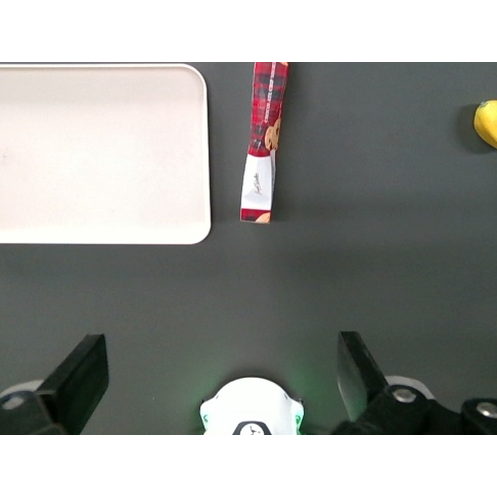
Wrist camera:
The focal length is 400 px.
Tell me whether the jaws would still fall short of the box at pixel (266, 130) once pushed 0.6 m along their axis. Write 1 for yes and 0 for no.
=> 0
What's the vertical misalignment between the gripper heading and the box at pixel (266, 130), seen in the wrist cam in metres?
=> 0.090 up
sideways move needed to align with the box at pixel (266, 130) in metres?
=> 0.035 right
